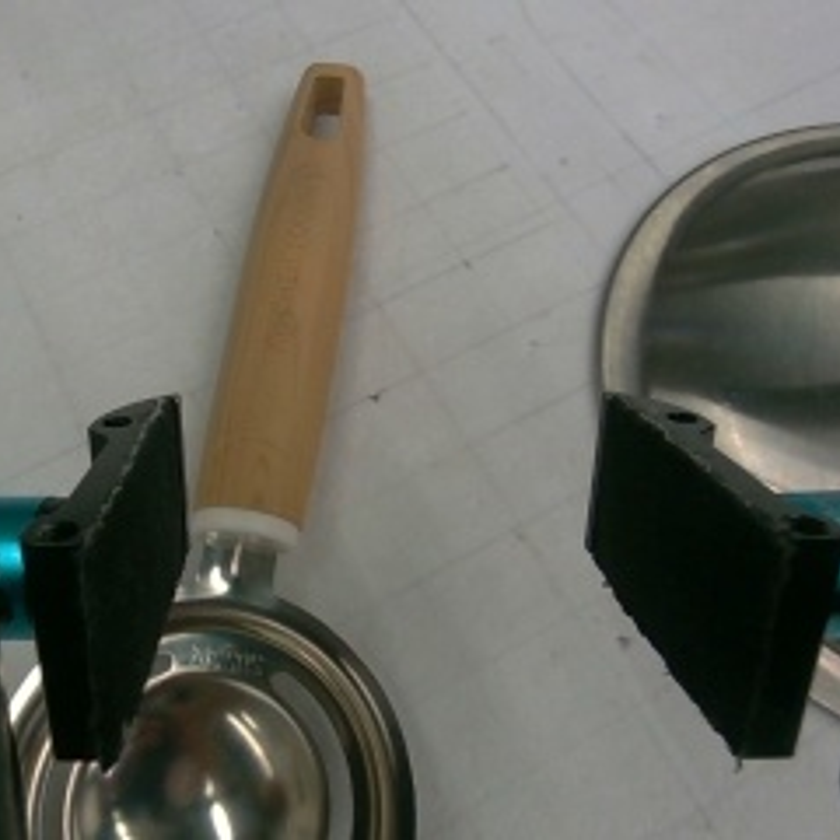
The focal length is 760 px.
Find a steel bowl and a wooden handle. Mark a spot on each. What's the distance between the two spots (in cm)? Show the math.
Steel bowl: pixel (824, 292), depth ≈ 16.6 cm
Wooden handle: pixel (292, 299), depth ≈ 15.6 cm
Gap in the image plane ≈ 11.7 cm
Depth gap = 16.6 − 15.6 = 1.0 cm
Straight-line distance = √(gap in the image plane² + depth gap²) = √(11.7² + 1.0²) = 11.7 cm
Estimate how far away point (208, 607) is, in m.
0.136
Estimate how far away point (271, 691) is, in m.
0.133
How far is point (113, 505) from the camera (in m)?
0.074
